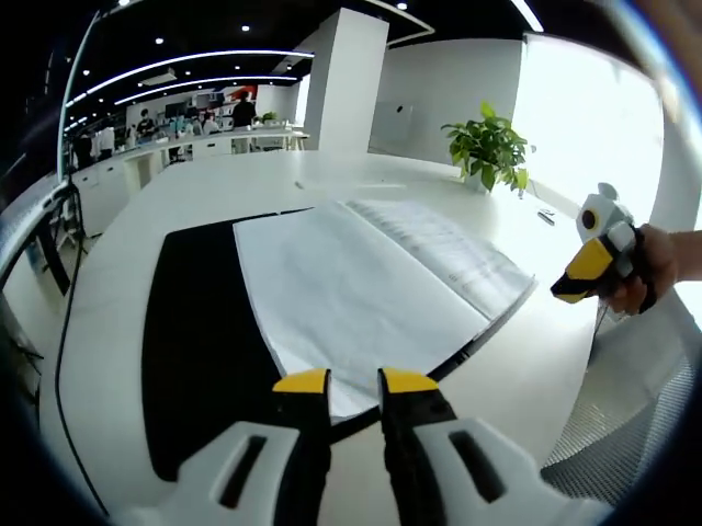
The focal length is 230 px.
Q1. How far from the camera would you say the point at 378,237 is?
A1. ~1.0 ft

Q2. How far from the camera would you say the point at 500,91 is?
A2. ~5.4 ft

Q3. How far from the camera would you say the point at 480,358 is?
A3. ~0.6 ft

